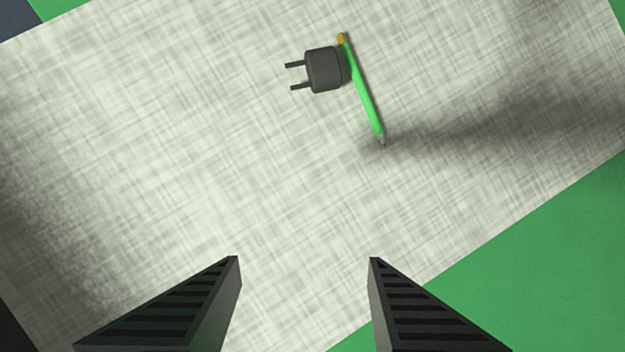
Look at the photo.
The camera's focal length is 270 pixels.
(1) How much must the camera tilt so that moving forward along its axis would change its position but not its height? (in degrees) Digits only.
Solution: 85
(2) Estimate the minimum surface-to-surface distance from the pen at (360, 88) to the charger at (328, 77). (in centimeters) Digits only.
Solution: 1.0
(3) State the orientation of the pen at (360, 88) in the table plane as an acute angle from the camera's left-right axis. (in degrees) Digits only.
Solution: 67
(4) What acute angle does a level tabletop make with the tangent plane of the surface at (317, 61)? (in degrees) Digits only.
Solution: 1
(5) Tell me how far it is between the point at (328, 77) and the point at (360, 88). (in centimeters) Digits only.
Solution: 3.6
